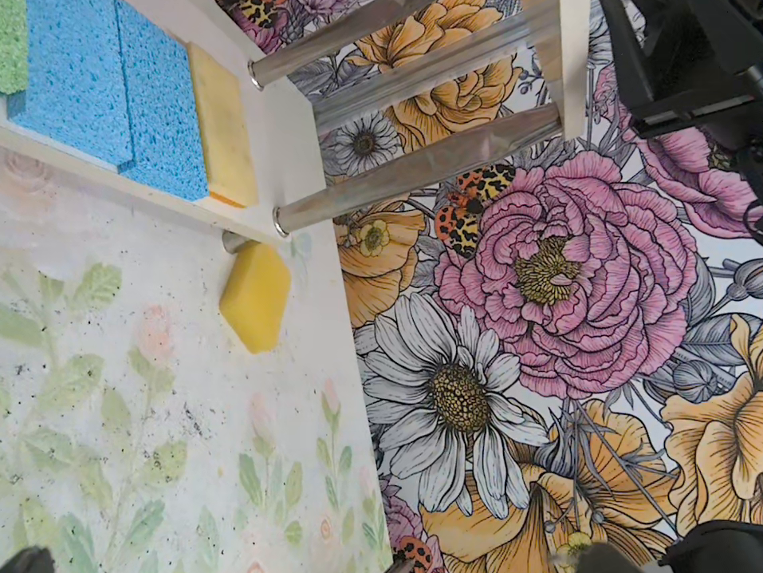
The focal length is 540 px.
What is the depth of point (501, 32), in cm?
87.6
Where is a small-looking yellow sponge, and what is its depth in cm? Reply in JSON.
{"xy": [255, 296], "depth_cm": 55.0}
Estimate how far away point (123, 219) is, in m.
0.434
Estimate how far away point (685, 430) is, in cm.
71.6
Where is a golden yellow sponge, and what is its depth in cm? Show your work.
Pixel: (218, 89)
Opposite edges: (210, 56), (236, 206)
Size in pixels = sqrt((236 - 210)^2 + (206 - 56)^2) = 152 px
True size: about 12.0 cm
Depth = focal length * true size / size in pixels = 540 * 12.0 / 152 = 42.6 cm
